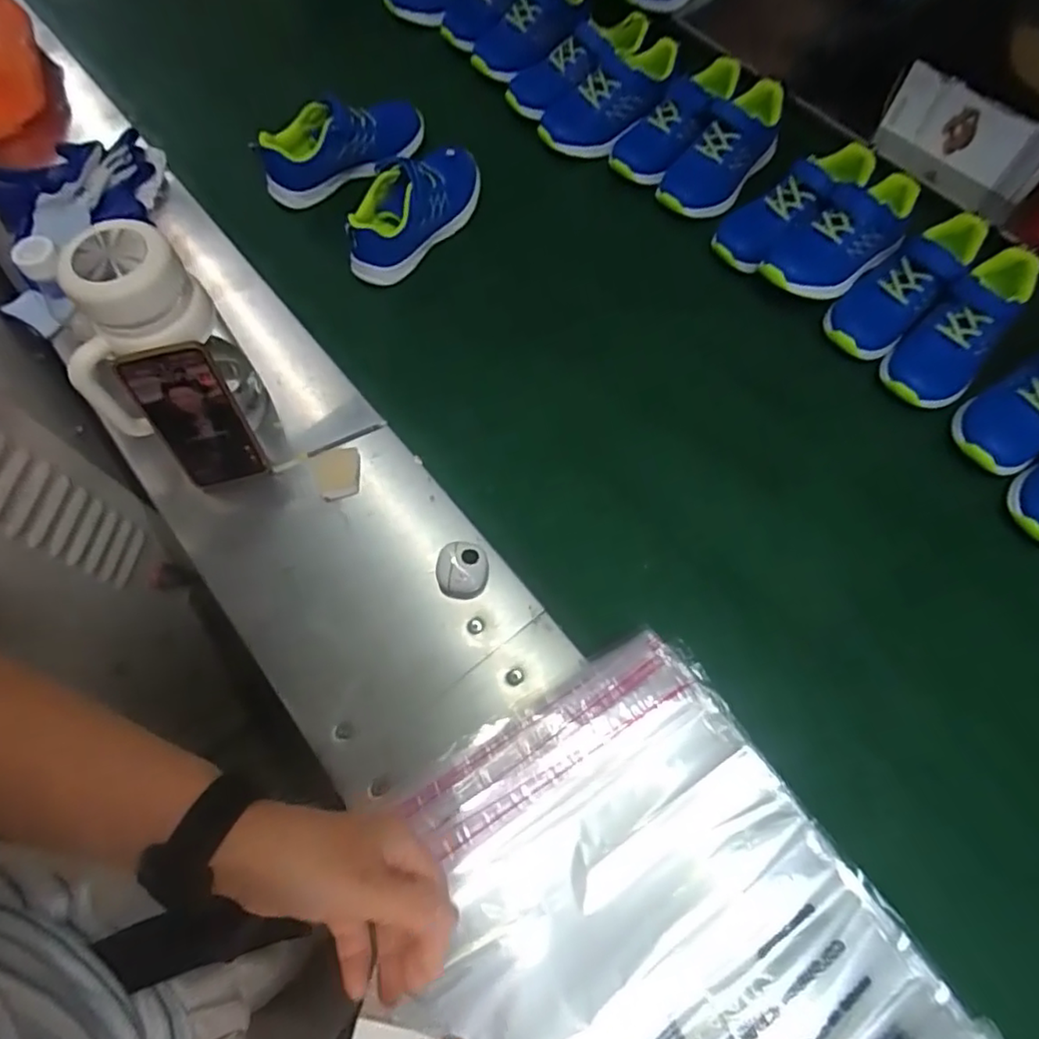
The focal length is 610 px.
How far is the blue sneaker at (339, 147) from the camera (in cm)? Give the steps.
Edges: (268, 192), (420, 113)
Real size across the view ≈ 23.6 cm
Size in the image = √((420 − 268)² + (192 − 113)²) = 171 px
Distance = focal length × real size / size in the image = 610 × 23.6 / 171 = 84.2 cm
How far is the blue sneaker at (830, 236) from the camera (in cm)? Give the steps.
Edges: (786, 291), (910, 177)
Real size across the view ≈ 20.8 cm
Size in the image = √((910 − 786)² + (291 − 177)²) = 168 px
Distance = focal length × real size / size in the image = 610 × 20.8 / 168 = 75.5 cm
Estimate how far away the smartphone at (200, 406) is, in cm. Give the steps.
Edges: (160, 348), (226, 483)
Real size across the view ≈ 14.4 cm
Size in the image = √((226 − 160)² + (483 − 348)²) = 150 px
Distance = focal length × real size / size in the image = 610 × 14.4 / 150 = 58.6 cm
